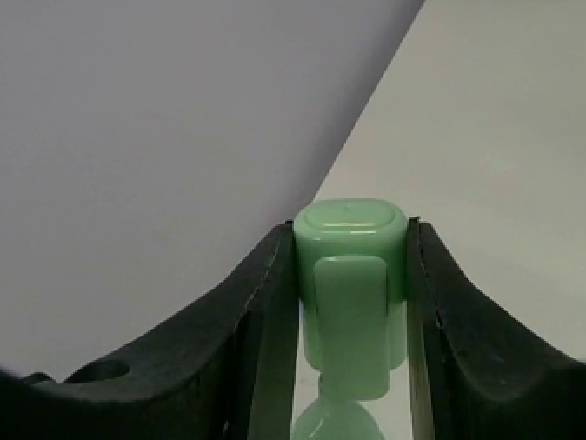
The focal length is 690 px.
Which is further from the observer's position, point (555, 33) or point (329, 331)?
point (555, 33)

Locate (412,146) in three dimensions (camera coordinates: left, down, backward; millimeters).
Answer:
(-109, -66, -611)

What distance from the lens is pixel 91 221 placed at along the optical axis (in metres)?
0.573

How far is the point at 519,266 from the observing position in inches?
19.22

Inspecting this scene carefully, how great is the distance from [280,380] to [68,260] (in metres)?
0.494

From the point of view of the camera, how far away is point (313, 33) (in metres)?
0.636

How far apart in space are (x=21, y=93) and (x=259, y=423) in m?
0.480

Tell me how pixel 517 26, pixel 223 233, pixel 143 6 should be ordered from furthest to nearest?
pixel 223 233 → pixel 517 26 → pixel 143 6

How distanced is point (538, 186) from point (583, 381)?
50.0 centimetres

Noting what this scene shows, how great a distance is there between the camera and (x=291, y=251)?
0.425 ft

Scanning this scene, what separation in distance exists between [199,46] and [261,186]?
0.479 feet

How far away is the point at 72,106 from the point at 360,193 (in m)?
0.256

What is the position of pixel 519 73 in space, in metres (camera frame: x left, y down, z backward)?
(-0.193, -0.124, -0.562)

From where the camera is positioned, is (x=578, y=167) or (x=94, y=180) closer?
(x=578, y=167)

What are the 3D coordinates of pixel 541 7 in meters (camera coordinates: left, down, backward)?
(-0.220, -0.188, -0.574)

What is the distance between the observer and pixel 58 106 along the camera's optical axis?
0.531 m

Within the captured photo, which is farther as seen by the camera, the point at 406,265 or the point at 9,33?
the point at 9,33

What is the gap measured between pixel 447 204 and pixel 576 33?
179 mm

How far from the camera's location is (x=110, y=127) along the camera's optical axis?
0.558 metres

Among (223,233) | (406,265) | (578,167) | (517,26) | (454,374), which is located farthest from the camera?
(223,233)

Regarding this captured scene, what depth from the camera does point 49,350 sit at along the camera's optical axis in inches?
23.06

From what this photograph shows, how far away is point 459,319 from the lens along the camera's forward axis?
9.2cm

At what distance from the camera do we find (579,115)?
0.503 meters
